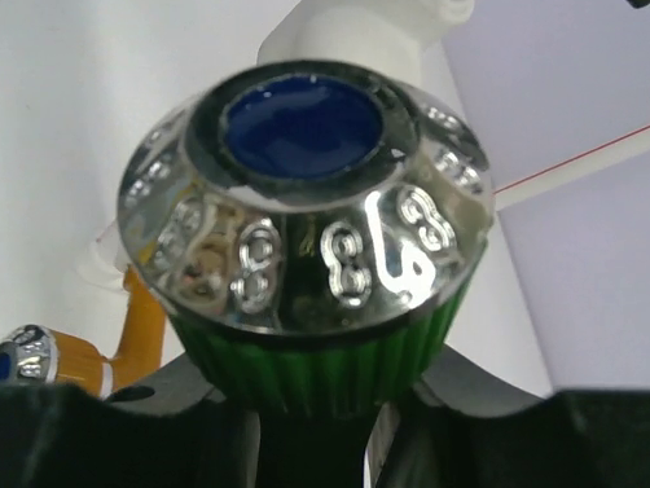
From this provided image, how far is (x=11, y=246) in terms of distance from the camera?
13.26 inches

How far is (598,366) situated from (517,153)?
314mm

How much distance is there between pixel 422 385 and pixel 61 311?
13.07 inches

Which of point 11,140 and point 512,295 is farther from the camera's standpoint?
point 512,295

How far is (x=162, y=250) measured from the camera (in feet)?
0.200

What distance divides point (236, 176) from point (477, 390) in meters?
0.046

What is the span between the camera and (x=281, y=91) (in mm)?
70

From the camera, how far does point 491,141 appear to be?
756 mm

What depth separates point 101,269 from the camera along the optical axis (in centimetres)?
36.0

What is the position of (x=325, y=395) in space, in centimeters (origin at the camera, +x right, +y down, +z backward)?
(0.0, 2.0, -6.6)

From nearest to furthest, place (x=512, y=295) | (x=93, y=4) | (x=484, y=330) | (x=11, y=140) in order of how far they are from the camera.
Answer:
(x=11, y=140) < (x=93, y=4) < (x=484, y=330) < (x=512, y=295)

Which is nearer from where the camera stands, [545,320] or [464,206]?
[464,206]

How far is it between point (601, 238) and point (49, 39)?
65.8cm

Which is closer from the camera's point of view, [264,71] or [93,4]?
[264,71]

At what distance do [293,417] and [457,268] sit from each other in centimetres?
3.2

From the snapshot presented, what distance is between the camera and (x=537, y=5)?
2.264ft

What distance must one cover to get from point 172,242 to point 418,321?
31 millimetres

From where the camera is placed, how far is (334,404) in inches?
2.71

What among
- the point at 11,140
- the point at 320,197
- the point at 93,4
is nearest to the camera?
the point at 320,197

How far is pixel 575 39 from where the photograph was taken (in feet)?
2.154

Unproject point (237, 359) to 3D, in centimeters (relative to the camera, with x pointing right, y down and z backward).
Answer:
(-1.1, 1.4, -6.2)

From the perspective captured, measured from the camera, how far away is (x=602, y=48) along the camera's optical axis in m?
0.632

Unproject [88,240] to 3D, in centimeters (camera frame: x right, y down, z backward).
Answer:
(-17.4, -0.3, -37.0)
